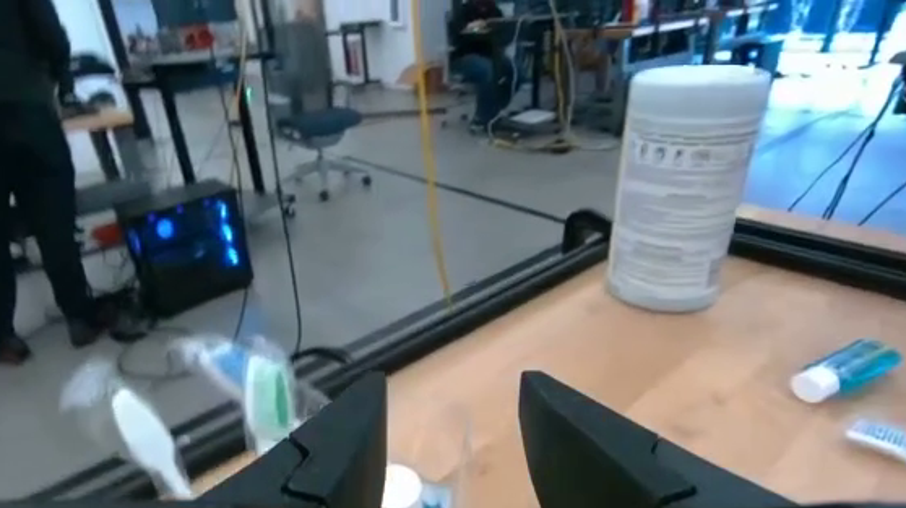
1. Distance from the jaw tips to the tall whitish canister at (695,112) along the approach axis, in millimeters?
I'd say 349 millimeters.
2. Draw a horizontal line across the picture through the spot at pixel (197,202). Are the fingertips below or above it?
In the picture, the fingertips are below the spot at pixel (197,202).
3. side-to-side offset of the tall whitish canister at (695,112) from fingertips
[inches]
It's 8.8 inches right.
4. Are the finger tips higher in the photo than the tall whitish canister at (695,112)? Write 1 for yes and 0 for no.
0.
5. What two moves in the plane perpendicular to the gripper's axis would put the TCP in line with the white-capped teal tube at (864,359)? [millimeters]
It's 338 millimeters right and 123 millimeters down in the gripper's frame.
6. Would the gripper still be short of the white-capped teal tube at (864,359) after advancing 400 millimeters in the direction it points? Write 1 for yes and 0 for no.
0
